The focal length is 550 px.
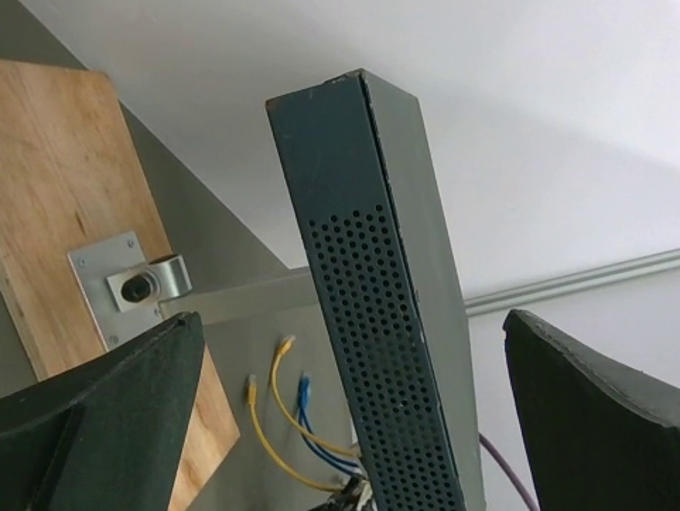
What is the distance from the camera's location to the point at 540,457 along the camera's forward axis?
0.120 meters

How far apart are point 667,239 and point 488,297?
1.119 feet

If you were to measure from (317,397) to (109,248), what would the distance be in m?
0.513

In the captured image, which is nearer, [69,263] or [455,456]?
[455,456]

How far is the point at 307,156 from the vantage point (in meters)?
0.231

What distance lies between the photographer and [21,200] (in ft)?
1.449

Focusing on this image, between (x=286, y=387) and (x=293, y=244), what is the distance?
230mm

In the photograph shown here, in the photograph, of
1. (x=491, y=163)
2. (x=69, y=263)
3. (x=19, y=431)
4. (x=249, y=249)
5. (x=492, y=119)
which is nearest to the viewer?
(x=19, y=431)

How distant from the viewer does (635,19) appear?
0.579m

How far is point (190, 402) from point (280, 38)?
1.666 ft

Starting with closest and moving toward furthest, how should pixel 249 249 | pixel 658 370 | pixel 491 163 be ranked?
pixel 491 163
pixel 249 249
pixel 658 370

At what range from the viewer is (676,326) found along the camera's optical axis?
97.5 centimetres

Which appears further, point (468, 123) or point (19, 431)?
point (468, 123)

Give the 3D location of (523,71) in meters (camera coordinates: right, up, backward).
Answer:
(0.213, 0.213, -0.633)

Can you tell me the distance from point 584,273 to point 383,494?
36.00 inches

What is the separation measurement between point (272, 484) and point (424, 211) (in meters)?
0.503

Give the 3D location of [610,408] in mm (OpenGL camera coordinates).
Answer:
(43, -24, -86)

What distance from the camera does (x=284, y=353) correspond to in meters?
0.860

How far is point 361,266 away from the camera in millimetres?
242

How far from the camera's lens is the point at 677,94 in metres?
0.680

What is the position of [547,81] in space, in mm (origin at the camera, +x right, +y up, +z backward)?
(247, 207, -649)

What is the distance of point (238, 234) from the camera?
817 mm

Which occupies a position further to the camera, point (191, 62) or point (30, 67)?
point (191, 62)
